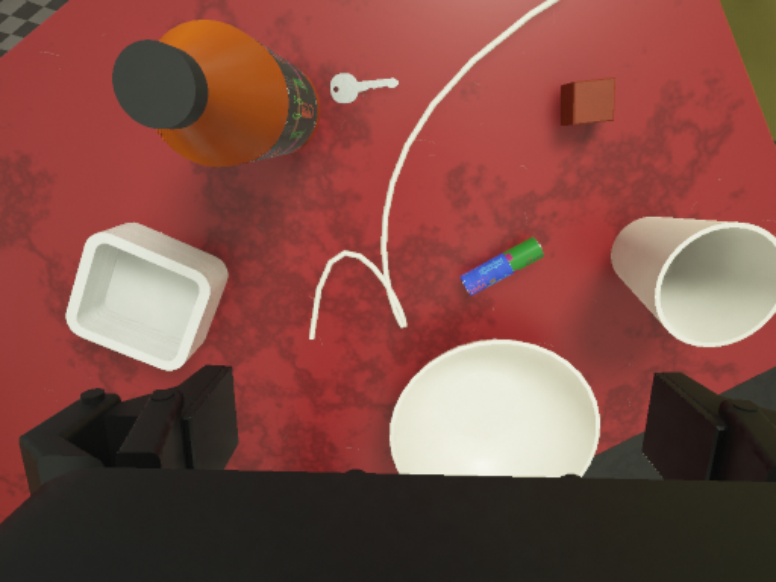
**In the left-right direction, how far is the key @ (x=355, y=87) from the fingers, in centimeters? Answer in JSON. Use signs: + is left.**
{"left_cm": 5}

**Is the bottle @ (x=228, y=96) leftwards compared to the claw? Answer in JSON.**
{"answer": true}

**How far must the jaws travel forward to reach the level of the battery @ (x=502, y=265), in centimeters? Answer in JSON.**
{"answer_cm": 26}

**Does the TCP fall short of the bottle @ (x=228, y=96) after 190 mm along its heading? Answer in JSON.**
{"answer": false}

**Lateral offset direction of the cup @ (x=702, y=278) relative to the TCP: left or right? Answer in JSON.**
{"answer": "right"}

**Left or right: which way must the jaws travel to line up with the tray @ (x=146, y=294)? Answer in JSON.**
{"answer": "left"}

